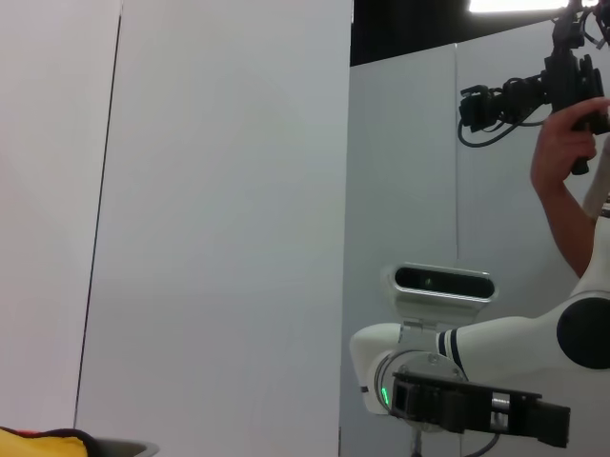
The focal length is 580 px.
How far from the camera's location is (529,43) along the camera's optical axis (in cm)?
139.1

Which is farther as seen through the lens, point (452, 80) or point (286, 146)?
point (452, 80)

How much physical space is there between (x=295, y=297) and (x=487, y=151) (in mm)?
733

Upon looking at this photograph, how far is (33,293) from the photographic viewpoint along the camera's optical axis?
0.73 m

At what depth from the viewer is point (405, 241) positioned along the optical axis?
1388 mm

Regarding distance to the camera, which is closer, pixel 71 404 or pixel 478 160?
pixel 71 404

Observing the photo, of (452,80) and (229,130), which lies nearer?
(229,130)

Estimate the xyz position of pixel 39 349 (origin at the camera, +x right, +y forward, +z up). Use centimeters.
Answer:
(-32.6, 73.9, -15.0)

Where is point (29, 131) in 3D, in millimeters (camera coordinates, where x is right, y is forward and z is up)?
(-338, 736, 125)

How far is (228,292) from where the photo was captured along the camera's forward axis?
0.86 metres

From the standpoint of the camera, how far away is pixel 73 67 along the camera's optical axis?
0.85 metres

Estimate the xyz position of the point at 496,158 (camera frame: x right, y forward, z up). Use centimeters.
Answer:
(45.5, 134.7, 16.8)

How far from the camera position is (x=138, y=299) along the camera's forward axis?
866 millimetres

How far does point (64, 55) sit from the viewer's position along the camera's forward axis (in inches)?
32.67

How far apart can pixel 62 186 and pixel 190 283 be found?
8.80 inches

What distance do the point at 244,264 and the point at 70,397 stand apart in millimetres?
301

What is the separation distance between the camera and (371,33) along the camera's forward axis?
421.9 centimetres

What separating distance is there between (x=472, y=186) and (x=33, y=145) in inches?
37.54

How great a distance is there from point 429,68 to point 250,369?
1.02 metres

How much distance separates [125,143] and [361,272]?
0.66 metres

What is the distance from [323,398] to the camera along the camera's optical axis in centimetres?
81.0
